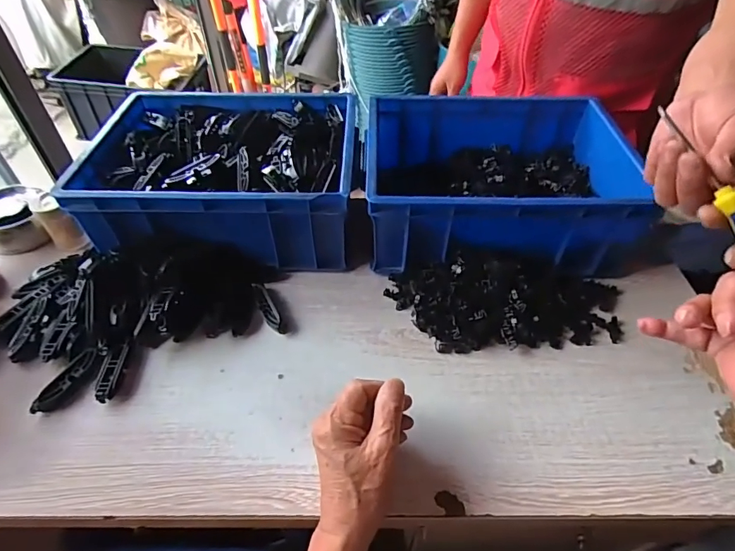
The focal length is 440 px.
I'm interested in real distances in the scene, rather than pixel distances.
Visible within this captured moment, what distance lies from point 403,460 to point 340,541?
0.107 meters

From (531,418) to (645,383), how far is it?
0.135m

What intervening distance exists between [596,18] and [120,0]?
8.041ft

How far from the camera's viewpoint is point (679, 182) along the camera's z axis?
13.05 inches

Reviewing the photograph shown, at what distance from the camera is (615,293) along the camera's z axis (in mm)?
558

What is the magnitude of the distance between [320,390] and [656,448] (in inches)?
13.07

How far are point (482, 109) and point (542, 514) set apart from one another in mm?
542

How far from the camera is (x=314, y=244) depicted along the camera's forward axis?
0.551 m

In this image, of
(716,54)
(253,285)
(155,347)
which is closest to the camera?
(716,54)

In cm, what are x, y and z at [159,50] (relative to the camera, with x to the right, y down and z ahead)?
(-94.7, -102.5, 201.8)

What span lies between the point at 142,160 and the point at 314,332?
1.037 feet

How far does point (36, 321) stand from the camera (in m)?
0.505

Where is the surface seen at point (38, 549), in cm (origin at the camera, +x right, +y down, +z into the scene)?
(-53.4, 44.4, 71.7)

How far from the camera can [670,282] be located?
0.575 m

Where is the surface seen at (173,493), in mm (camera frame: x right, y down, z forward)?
(-174, 196, 398)

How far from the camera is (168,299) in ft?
1.602

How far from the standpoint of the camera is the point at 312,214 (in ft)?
1.685

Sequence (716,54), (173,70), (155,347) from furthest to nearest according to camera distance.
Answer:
(173,70), (155,347), (716,54)

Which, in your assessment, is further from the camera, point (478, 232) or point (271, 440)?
point (478, 232)

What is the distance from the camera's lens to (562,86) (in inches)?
28.00

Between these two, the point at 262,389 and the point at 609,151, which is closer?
the point at 262,389

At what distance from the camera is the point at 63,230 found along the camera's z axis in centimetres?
60.6

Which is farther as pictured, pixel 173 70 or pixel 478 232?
pixel 173 70
